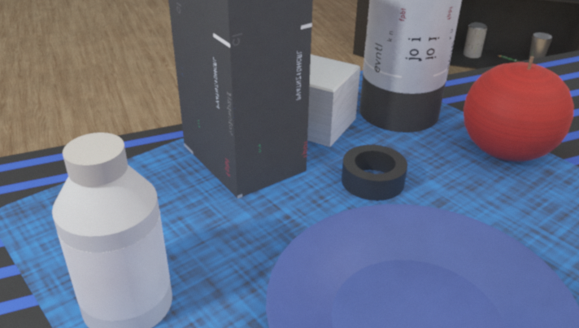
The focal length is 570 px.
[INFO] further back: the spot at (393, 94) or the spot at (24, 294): the spot at (393, 94)
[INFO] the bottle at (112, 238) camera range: 289 millimetres
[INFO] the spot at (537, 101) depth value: 437 millimetres
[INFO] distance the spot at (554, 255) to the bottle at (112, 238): 292 millimetres
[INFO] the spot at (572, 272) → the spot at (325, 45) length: 2021 millimetres
